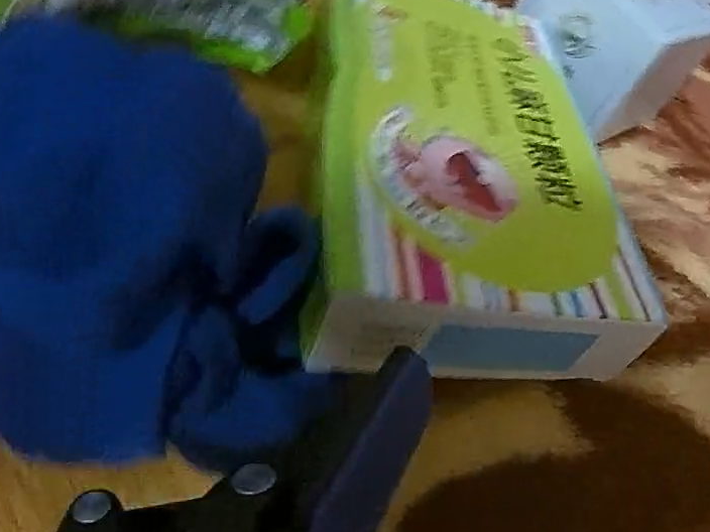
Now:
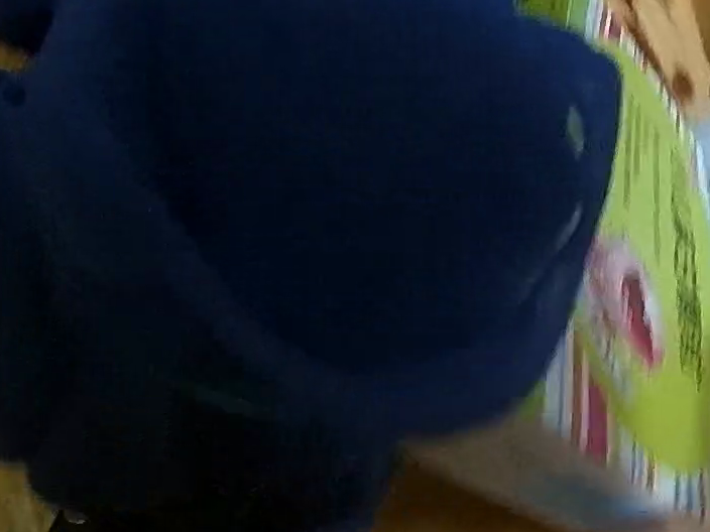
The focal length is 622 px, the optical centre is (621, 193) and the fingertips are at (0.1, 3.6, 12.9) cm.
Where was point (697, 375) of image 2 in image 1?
[572, 202]
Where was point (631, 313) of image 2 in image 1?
[463, 183]
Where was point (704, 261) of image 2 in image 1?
[559, 106]
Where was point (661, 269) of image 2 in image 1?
[500, 135]
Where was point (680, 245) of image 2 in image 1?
[523, 106]
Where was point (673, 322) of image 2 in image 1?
[526, 170]
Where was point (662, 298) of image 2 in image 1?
[505, 158]
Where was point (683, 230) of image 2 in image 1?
[525, 93]
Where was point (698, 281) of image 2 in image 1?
[555, 125]
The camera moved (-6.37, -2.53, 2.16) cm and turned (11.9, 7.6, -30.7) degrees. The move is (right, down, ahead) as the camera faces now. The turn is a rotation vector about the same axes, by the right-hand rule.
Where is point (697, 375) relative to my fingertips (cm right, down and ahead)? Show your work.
Same point in image 1: (572, 202)
Lens distortion: small
Corrected for the turn = (572, 202) rotated by (-11.9, -7.6, 30.7) degrees = (457, 279)
Disparity in x = 457 - 697 = -240 px
Pixels from centre = 457 - 621 = -164 px
Depth = (focal length × move right - pixels from centre × move ahead) / disparity = (622 × (-6.37) - (-164) × 2.16) / (-240) = (-3962.14 - (-354.24)) / (-240) = -3607.9 / (-240) = 15.0 cm
Right of the camera ≈ 1.9 cm
Down from the camera ≈ 4.6 cm
Offset = (right, down, depth) - fingertips = (1.9, 4.6, 15.0) - (0.1, 3.6, 12.9) = (1.8, 1.0, 2.1) cm
Between the fingers? no
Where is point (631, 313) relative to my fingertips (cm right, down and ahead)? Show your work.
Same point in image 1: (463, 183)
Lens distortion: small
Corrected for the turn = (463, 183) rotated by (-11.9, -7.6, 30.7) degrees = (369, 203)
Disparity in x = 369 - 631 = -262 px
Pixels from centre = 369 - 621 = -252 px
Depth = (focal length × move right - pixels from centre × move ahead) / disparity = (622 × (-6.37) - (-252) × 2.16) / (-262) = (-3962.14 - (-544.32)) / (-262) = -3417.82 / (-262) = 13.0 cm
Right of the camera = (x - centre x) × depth / focal length = (631 - 621) × 13.0 / 622 = 0.2 cm
Down from the camera = (y - centre y) × depth / focal length = (313 - 193) × 13.0 / 622 = 2.5 cm
Offset = (right, down, depth) - fingertips = (0.2, 2.5, 13.0) - (0.1, 3.6, 12.9) = (0.1, -1.1, 0.1) cm
Between the fingers? maybe
